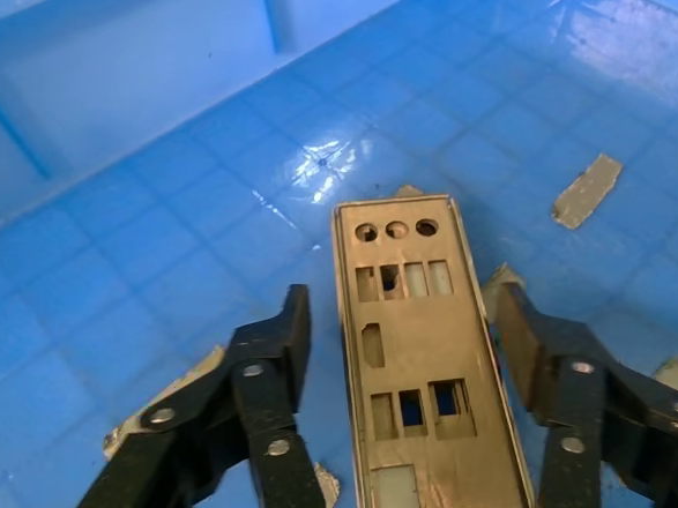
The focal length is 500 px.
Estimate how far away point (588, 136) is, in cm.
23.3
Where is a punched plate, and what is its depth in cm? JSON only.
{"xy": [436, 443], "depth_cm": 14.6}
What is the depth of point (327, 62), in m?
0.27
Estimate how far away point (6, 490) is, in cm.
15.5
